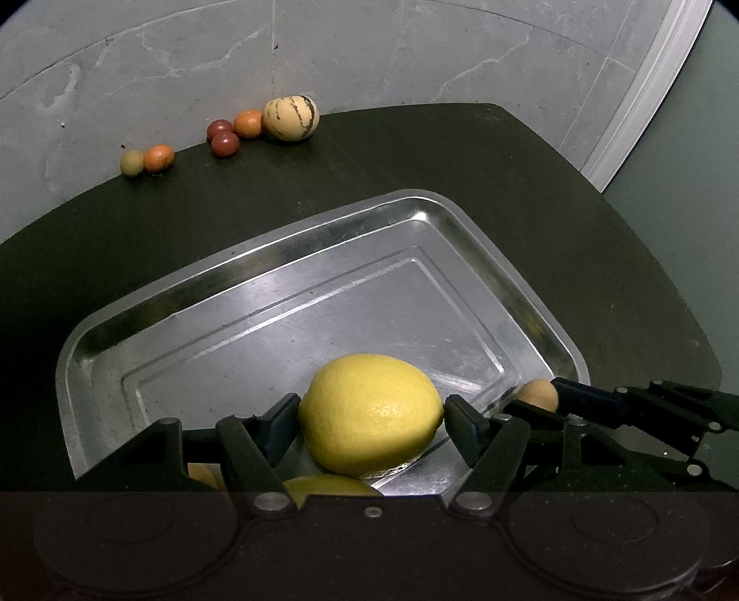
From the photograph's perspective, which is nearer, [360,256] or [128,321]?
[128,321]

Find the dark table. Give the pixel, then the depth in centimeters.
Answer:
[462,156], 31.2 centimeters

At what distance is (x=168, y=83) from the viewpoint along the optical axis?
0.674ft

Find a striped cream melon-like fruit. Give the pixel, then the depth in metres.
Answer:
(290, 118), 0.252 metres

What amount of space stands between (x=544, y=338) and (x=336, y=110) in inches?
12.11

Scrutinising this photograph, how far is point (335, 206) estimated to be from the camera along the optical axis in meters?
0.25

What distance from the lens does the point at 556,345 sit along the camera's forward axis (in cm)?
20.6

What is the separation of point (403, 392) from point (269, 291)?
0.372 ft

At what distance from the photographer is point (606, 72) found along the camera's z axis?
40.7 centimetres

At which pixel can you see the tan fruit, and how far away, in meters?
[536, 393], 0.171 meters

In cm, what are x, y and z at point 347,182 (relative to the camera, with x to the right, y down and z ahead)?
(-2.2, -11.2, 26.5)

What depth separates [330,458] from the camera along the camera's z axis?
12.9 centimetres

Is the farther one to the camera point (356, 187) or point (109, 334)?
point (356, 187)

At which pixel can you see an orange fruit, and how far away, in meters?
[248,123], 0.265 meters

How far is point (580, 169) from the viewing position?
0.68 m

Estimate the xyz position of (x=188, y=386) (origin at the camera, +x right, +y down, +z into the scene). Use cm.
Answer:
(-10.2, 3.6, 16.8)

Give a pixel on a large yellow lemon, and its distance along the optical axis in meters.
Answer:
(370, 413), 0.125 meters

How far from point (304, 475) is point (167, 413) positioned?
0.267 feet

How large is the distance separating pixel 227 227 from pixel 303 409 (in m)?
0.16

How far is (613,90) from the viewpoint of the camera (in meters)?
0.46

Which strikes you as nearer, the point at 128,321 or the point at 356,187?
the point at 128,321

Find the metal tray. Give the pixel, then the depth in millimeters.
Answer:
[259,249], 200 millimeters

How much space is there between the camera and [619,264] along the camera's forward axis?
0.28m
